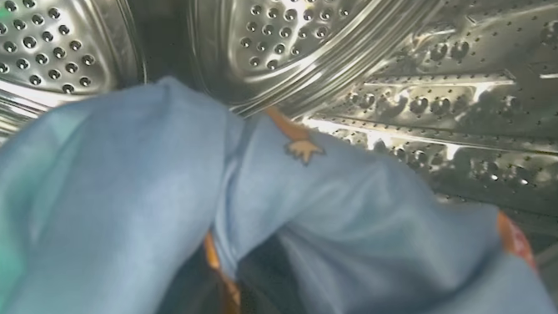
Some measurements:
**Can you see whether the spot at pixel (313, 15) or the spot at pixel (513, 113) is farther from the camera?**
spot at pixel (313, 15)

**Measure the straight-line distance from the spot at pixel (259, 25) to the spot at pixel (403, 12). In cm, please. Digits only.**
11.3

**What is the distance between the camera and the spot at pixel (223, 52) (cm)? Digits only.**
33.2

